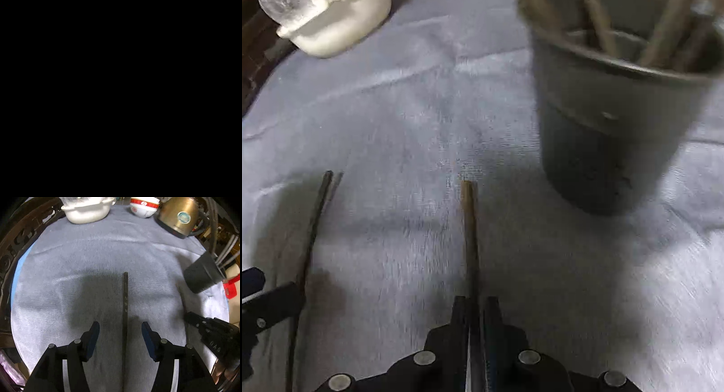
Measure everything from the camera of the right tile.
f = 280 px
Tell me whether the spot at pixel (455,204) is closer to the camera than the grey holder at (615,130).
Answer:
nope
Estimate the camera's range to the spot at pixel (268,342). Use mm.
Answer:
I'd estimate 151 millimetres.
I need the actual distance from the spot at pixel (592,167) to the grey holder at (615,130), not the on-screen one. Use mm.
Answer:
It comes to 27 millimetres.
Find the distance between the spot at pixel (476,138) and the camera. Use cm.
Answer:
It's about 18.6 centimetres away.
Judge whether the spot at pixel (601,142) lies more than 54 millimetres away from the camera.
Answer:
yep
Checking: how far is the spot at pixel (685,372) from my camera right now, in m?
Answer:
Looks like 0.095 metres.
